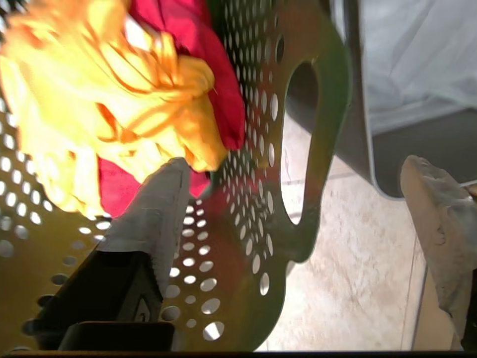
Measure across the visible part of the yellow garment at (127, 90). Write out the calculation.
True size ≈ 22.1 cm
Opposite edges: (18, 121), (208, 67)
Size in the image = √((208 - 18)² + (121 - 67)²) = 198 px
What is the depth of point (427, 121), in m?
0.432
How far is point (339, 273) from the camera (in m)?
0.697
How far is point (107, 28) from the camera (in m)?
0.313
